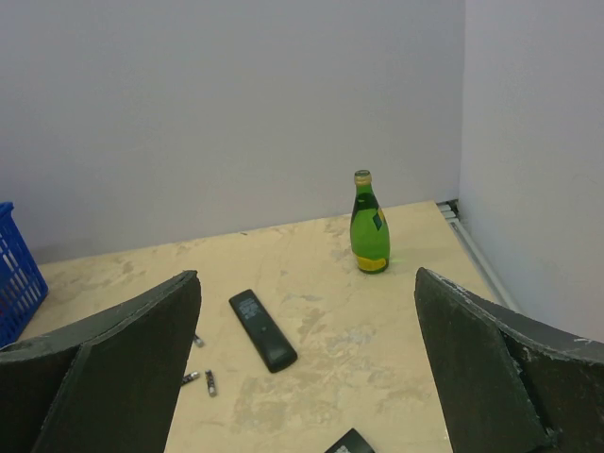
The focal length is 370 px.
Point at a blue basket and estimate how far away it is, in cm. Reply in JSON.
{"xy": [24, 290], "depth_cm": 73.2}
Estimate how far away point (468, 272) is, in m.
0.628
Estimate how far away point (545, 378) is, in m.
0.065
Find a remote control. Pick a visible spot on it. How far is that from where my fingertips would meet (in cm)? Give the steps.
Where the fingertips would meet: at (306, 277), depth ~ 14.9 cm
Remote control: at (277, 354), depth ~ 53.5 cm
Ahead = object depth - fingertip depth = 53.5 - 14.9 = 38.6 cm
Right of the fingertips ~ -4.4 cm
Down from the fingertips ~ 15.8 cm
Straight-line distance = sqrt(ahead**2 + right**2 + down**2) = sqrt(38.6**2 + (-4.4)**2 + 15.8**2) = 41.9 cm
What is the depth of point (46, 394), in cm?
6.3
